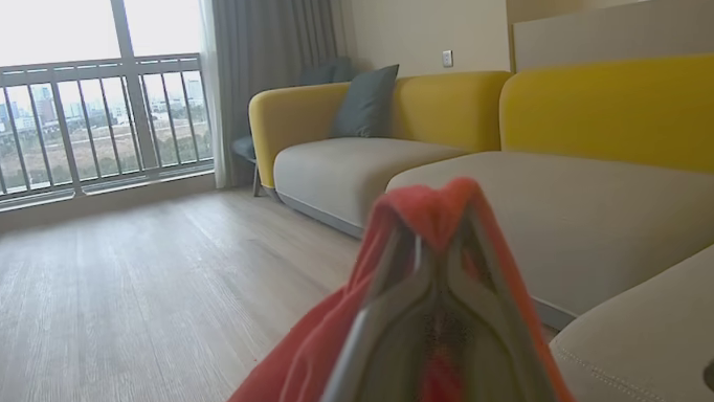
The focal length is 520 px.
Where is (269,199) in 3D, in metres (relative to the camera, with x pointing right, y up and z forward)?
(-0.513, 0.015, 3.239)

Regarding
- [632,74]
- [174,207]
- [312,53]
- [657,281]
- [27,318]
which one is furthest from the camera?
[312,53]

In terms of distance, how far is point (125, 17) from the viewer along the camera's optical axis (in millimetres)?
3526

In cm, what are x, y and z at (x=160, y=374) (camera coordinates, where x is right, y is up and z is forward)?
(-50.0, -44.6, 148.1)

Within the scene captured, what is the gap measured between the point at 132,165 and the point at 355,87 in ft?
5.592

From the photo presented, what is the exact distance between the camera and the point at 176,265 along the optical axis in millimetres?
2307

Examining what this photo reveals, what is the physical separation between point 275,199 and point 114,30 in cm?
154.9

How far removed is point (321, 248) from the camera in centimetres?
221.5

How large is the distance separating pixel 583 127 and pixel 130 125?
3040 millimetres

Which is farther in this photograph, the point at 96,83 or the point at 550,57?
the point at 96,83

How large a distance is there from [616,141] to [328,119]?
1823 millimetres

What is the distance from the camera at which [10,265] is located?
2.646 meters

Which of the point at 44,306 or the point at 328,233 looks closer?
the point at 44,306

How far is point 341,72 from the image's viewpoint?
3534 mm

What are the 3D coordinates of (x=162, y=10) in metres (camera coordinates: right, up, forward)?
(-1.296, 1.284, 3.621)

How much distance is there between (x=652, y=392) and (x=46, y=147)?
146.80 inches

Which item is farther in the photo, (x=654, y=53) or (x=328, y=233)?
(x=328, y=233)

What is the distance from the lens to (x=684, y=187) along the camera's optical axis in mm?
1128

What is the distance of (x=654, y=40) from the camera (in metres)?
1.671

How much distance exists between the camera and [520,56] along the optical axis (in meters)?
2.294

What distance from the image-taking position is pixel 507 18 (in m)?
2.348

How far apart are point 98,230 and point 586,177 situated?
2651mm

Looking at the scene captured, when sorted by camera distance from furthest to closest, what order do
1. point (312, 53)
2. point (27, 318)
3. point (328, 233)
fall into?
point (312, 53) → point (328, 233) → point (27, 318)
